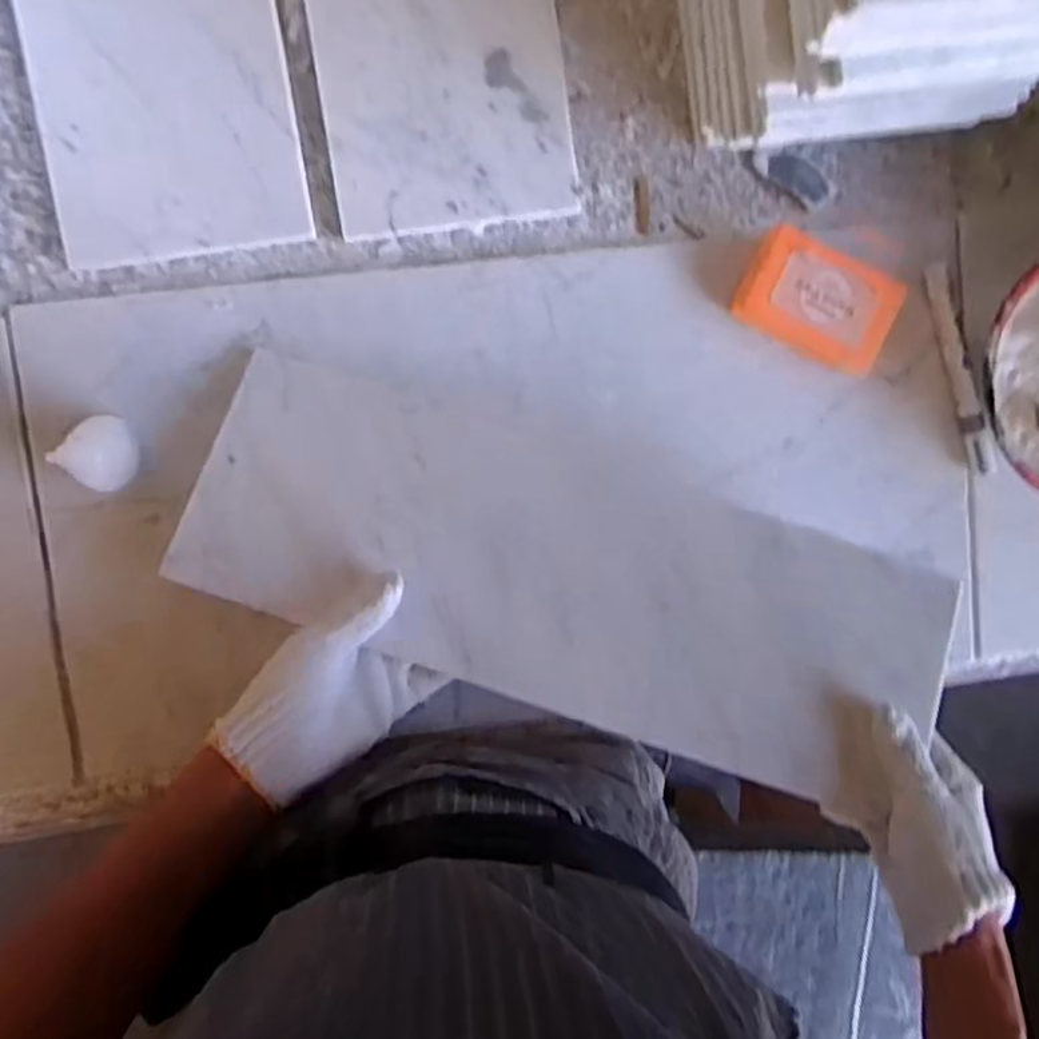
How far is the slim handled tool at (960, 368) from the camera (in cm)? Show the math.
Edges: (929, 265), (987, 474)
Real span parallel to the image plane ≈ 14.4 cm
Span in pixels = √((987 - 929)² + (474 - 265)²) = 217 px
Focal length ≈ 870 px
Distance from the camera = focal length × real span / span in pixels = 870 × 14.4 / 217 = 57.7 cm
